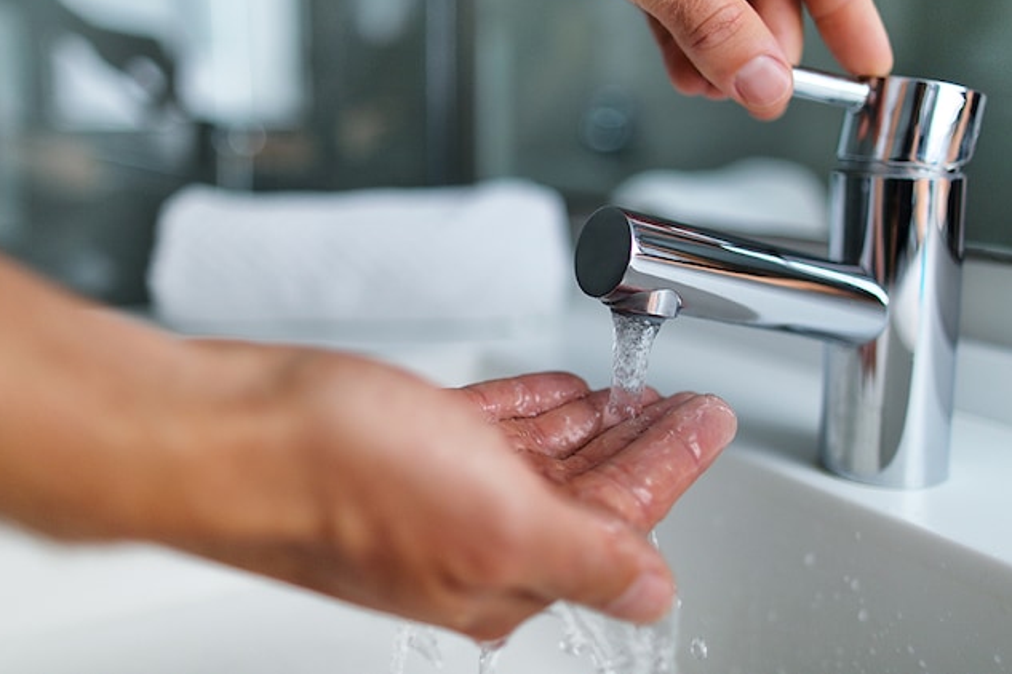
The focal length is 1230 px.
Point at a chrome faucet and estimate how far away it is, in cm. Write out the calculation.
Pixel: (841, 289)
Endpoints: (585, 293), (963, 241)
Size in the image = √((963 − 585)² + (293 − 241)²) = 382 px
True size ≈ 15.0 cm
Distance from the camera = focal length × true size ÷ size in the image = 1230 × 15.0 ÷ 382 = 48.3 cm
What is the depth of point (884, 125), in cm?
47.9
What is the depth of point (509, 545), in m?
0.347
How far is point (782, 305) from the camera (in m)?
0.471
